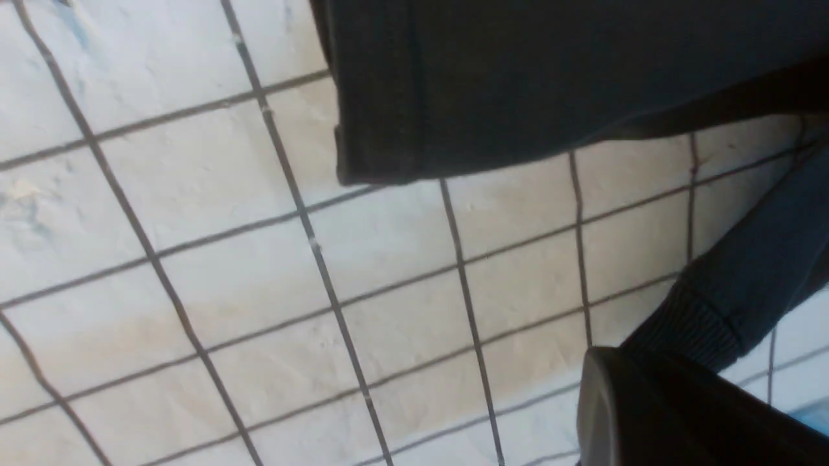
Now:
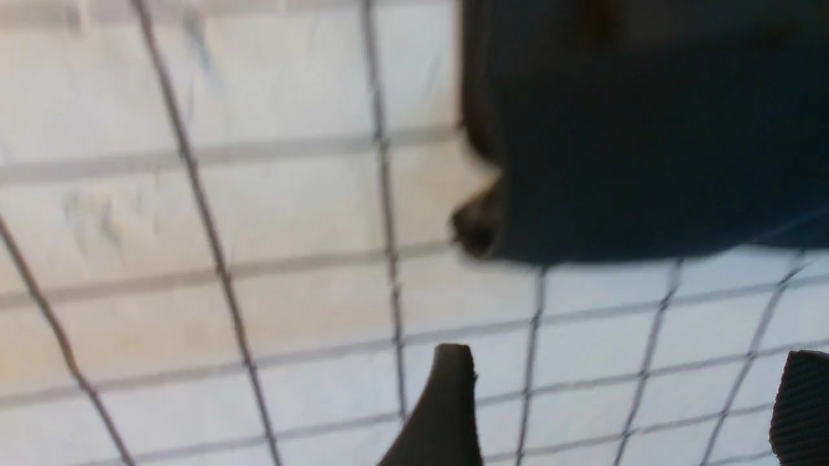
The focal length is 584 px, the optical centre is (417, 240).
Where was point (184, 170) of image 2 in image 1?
[96, 152]
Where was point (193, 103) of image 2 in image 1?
[89, 88]
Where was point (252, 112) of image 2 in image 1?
[143, 87]
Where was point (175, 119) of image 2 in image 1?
[77, 105]
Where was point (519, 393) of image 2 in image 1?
on the gripper
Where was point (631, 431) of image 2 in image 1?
hidden
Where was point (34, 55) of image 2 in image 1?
out of view
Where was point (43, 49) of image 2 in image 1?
out of view
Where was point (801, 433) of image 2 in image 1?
on the gripper
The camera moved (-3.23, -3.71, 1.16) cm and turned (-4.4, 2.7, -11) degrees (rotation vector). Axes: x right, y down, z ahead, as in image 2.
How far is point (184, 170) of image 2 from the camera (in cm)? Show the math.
In image 1: (96, 152)
Lens distortion: small
Corrected for the turn = (96, 152) rotated by (4.4, -2.7, 11) degrees = (81, 37)
Parallax in y = 37 - 170 = -133 px
Pixels from centre = 37 - 240 = -203 px
Depth = (focal length * move down - pixels from centre * move ahead) / parallax = (584 * (-3.71) - (-203) * 1.16) / (-133) = (-2166.64 - (-235.48)) / (-133) = -1931.16 / (-133) = 14.5 cm
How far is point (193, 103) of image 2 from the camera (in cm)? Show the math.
In image 1: (89, 88)
Lens distortion: small
Corrected for the turn = (89, 88) rotated by (4.4, -2.7, 11) degrees = (84, -32)
Parallax in y = -32 - 103 = -135 px
Pixels from centre = -32 - 240 = -272 px
Depth = (focal length * move down - pixels from centre * move ahead) / parallax = (584 * (-3.71) - (-272) * 1.16) / (-135) = (-2166.64 - (-315.52)) / (-135) = -1851.12 / (-135) = 13.7 cm
